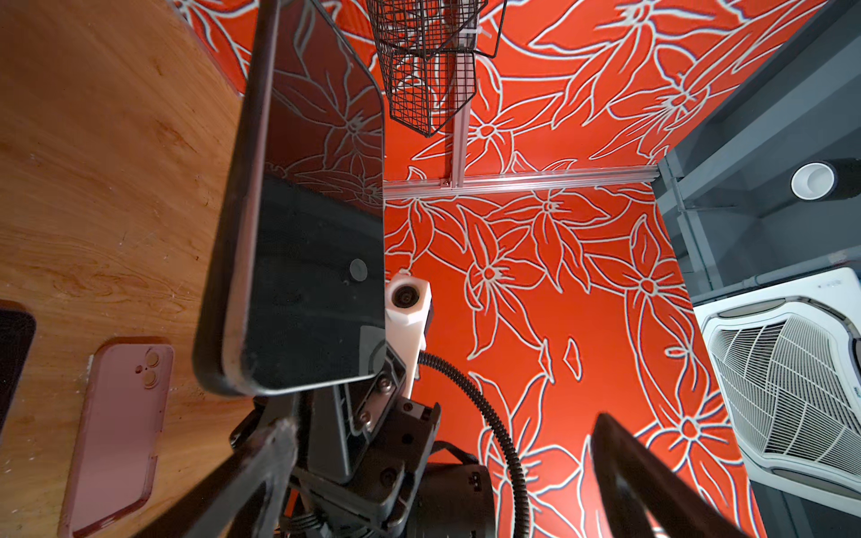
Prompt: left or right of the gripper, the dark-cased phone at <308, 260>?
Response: left

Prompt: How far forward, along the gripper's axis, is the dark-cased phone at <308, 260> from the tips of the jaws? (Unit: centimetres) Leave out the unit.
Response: 2

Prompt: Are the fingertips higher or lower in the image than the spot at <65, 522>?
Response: higher

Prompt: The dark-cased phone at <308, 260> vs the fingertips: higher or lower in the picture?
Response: higher

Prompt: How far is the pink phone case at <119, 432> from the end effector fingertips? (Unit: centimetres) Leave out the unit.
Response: 38

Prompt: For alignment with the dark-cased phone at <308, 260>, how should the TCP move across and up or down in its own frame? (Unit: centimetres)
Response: 4 to the left, then 5 up

